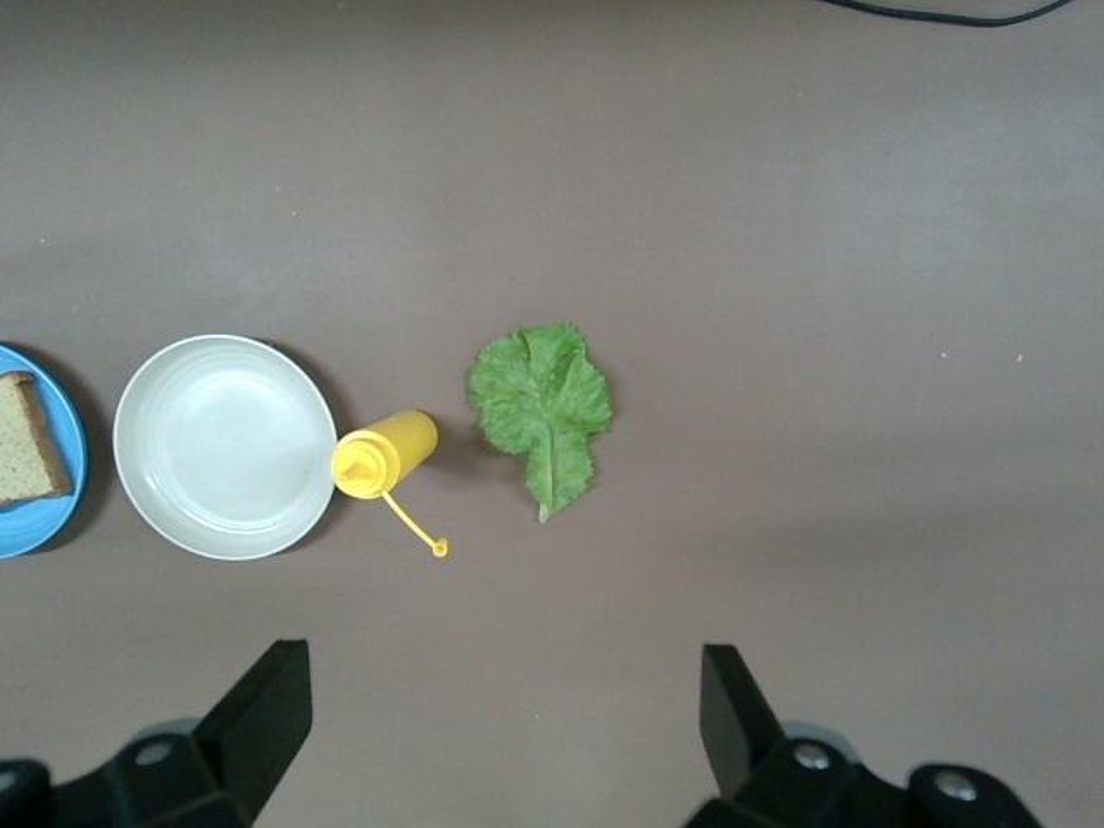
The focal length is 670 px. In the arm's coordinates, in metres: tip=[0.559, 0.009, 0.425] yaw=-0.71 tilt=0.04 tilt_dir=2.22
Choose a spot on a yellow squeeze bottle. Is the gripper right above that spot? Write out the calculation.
Yellow squeeze bottle: pixel (383, 457)
Where the gripper would land: (559, 435)
Gap right in the image: about -0.115 m
Gap up in the image: about 0.003 m
Image right, in the arm's axes = (cos(yaw), sin(yaw)) = (cos(-0.71), sin(-0.71)) = (0.758, -0.652)
Image up, in the arm's axes = (-sin(yaw), cos(yaw)) = (0.652, 0.758)
Move = gap right * image right + gap up * image up = -0.115 * (0.758, -0.652) + 0.003 * (0.652, 0.758) = (-0.085, 0.077) m
New position = tip + move = (0.559, 0.009) + (-0.085, 0.077) = (0.474, 0.086) m
Distance to move = sqrt((-0.085)^2 + 0.077^2) = 0.115 m
Lined up (within 0.02 m)? 0.115 >= 0.02, so no
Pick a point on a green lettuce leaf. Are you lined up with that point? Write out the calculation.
Green lettuce leaf: pixel (542, 407)
Where the gripper would land: (559, 435)
Gap right in the image: about -0.015 m
Gap up in the image: about 0.023 m
Image right, in the arm's axes = (cos(yaw), sin(yaw)) = (cos(-0.71), sin(-0.71)) = (0.758, -0.652)
Image up, in the arm's axes = (-sin(yaw), cos(yaw)) = (0.652, 0.758)
Move = gap right * image right + gap up * image up = -0.015 * (0.758, -0.652) + 0.023 * (0.652, 0.758) = (0.004, 0.027) m
New position = tip + move = (0.559, 0.009) + (0.004, 0.027) = (0.563, 0.036) m
Distance to move = sqrt(0.004^2 + 0.027^2) = 0.027 m
Lined up (within 0.02 m)? 0.027 >= 0.02, so no
